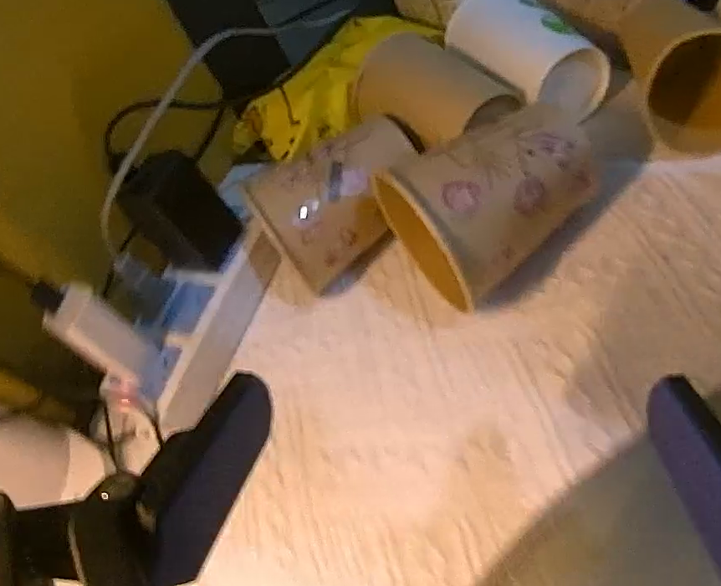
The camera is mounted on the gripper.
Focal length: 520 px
The estimated depth of the spot at [33, 182] from the camera is 238mm.
In this image, the depth of the spot at [541, 250] is roughly 229mm.
Given the spot at [541, 132] and the spot at [599, 74], the farther one from the lens is the spot at [599, 74].
The range from the camera to the spot at [420, 386] is 223mm.
The camera depth at the spot at [552, 367] is 197mm.
Going straight from the spot at [599, 74] to the spot at [541, 250] covers 110mm.
The spot at [541, 132] and the spot at [420, 386] sit about 122mm from each other.
In this image, the depth of the spot at [575, 223] is roughly 227mm.
